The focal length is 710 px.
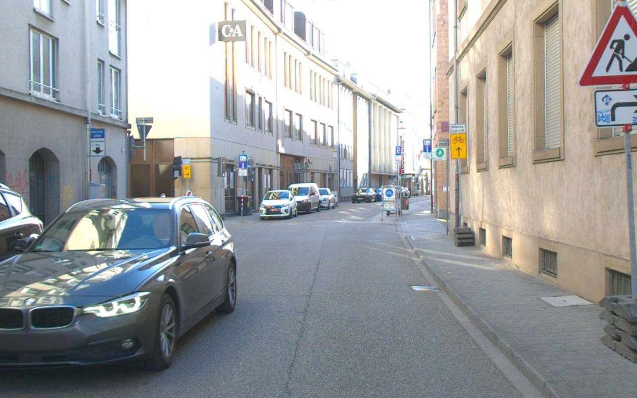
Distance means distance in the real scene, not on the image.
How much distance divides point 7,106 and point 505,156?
1077 cm

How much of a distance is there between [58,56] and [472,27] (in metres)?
10.7

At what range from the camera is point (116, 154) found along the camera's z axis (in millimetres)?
22771

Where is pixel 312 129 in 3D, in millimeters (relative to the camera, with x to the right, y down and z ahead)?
(-486, -5711, 61201)

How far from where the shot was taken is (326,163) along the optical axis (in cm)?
6536

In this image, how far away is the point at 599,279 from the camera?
28.7ft

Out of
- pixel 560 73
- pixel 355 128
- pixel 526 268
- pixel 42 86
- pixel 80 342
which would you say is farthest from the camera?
pixel 355 128

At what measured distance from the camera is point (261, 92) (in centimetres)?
4562

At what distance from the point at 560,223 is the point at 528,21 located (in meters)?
3.63

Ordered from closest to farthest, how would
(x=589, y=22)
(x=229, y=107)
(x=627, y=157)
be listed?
(x=627, y=157)
(x=589, y=22)
(x=229, y=107)

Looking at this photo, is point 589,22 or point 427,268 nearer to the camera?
point 589,22

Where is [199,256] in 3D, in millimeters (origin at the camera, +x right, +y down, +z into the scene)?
(-1267, 582, 7640)

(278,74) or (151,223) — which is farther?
(278,74)

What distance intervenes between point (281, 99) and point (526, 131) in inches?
1575

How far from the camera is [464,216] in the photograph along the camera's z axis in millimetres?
19887

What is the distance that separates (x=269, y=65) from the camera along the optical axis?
48.1 metres

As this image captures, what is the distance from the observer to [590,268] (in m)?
9.11

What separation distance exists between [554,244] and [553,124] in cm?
188

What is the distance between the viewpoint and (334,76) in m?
68.5

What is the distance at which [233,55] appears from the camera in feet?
131

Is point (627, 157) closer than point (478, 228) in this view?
Yes

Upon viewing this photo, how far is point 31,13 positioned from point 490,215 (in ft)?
38.0

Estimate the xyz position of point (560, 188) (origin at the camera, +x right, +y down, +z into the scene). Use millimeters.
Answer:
(3593, -146, 10388)
